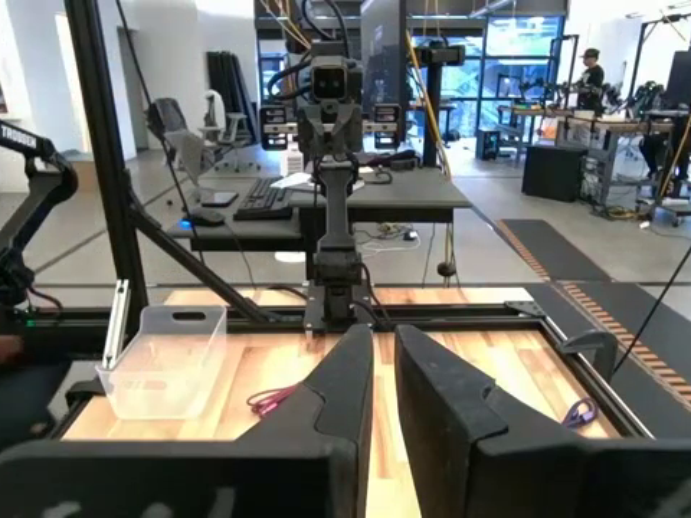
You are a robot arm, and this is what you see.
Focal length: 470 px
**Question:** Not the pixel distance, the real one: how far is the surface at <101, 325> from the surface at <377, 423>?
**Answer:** 541 mm

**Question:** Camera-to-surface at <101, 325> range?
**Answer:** 841 mm

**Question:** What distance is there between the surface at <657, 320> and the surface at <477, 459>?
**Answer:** 3093 mm

